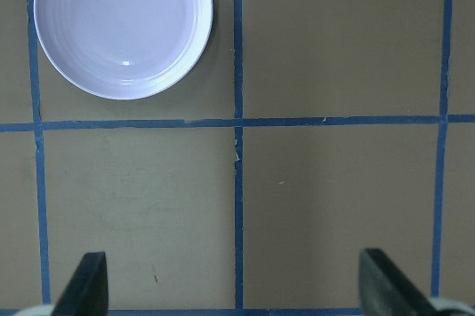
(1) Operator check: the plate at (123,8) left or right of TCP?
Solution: left
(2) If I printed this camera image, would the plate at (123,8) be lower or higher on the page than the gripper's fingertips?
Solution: higher
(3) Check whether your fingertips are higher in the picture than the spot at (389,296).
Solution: yes
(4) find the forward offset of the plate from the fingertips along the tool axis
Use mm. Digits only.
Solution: 342
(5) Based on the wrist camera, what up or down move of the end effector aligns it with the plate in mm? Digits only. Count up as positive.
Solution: 142
